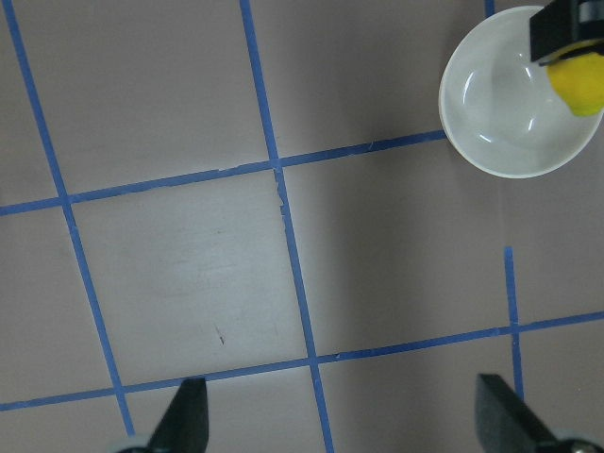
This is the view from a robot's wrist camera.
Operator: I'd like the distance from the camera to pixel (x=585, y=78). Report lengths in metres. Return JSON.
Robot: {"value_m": 0.275}
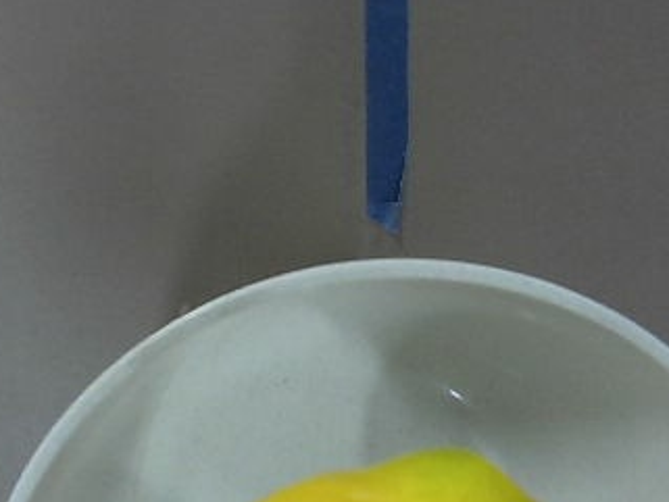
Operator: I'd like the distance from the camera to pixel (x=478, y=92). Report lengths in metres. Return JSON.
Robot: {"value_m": 0.233}
